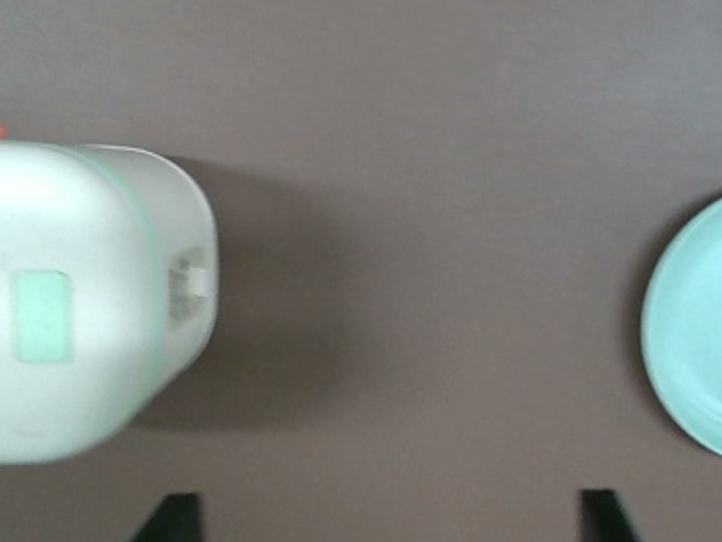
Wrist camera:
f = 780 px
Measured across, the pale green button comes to 2.7 cm.
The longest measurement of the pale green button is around 4.5 cm.
